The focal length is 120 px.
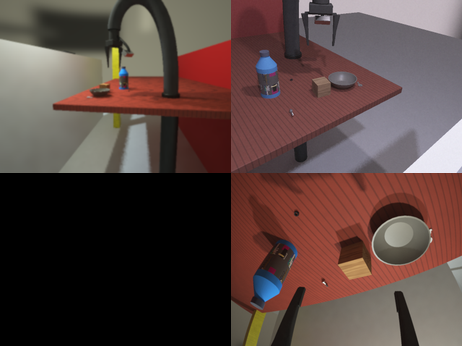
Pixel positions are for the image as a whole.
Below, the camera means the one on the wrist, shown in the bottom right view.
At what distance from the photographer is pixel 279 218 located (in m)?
0.24

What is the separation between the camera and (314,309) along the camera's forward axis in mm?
1070

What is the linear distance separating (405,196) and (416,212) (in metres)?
0.04

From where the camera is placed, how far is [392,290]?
0.73 m

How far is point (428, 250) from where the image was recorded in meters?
0.26

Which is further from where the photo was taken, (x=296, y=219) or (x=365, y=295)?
(x=365, y=295)

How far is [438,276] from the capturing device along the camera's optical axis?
1.883 feet

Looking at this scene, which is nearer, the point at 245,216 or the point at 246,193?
the point at 246,193

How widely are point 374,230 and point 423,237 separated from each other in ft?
0.34

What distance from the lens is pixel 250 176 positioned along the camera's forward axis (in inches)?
6.74

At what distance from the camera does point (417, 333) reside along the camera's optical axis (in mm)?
462

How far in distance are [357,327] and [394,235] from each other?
666 mm

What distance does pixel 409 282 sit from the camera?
68.0 centimetres

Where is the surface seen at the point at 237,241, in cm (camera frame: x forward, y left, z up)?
(30.8, 37.3, 6.0)

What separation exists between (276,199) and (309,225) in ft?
0.31

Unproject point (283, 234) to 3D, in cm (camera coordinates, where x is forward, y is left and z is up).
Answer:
(27.3, 15.3, 6.1)

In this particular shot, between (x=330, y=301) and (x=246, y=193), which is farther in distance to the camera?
(x=330, y=301)

